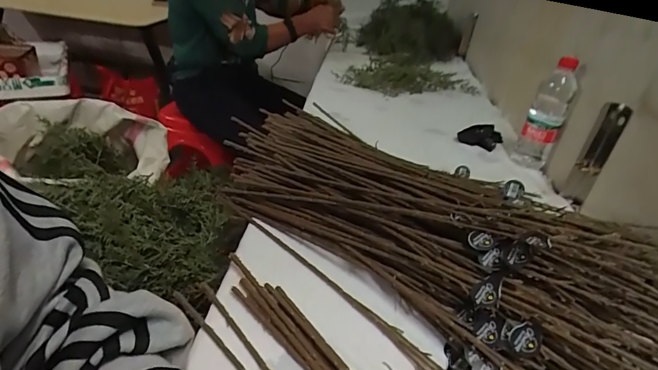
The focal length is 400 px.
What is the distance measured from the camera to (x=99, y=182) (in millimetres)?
797

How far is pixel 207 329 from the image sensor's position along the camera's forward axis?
40.4 cm

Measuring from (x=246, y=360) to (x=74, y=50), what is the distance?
2.379 meters

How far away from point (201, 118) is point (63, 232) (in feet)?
3.742

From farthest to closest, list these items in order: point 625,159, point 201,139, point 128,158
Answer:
1. point 201,139
2. point 128,158
3. point 625,159

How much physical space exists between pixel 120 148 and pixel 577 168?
116.5cm

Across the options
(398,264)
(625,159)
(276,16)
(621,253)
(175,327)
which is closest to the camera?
(175,327)

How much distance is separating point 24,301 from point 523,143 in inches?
32.17

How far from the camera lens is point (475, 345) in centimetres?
37.5

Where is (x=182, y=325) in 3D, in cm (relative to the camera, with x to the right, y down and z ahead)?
(-11.1, 10.6, 30.6)

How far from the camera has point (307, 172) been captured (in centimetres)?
58.0

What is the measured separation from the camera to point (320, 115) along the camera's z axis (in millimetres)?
853

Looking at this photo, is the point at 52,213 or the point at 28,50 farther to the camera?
the point at 28,50

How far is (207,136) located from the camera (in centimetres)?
140.5

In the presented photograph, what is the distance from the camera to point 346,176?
1.804 ft

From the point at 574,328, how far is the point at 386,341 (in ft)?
0.552

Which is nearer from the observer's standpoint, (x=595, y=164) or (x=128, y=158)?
(x=595, y=164)

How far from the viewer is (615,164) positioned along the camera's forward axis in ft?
2.082

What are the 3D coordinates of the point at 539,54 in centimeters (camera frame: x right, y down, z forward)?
(59.1, -36.8, 113.6)

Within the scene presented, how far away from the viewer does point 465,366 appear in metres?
0.397

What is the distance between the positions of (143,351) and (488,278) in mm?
299

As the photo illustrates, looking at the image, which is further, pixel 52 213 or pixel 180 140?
pixel 180 140

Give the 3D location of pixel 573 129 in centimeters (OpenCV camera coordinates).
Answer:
(46.8, -10.6, 77.3)
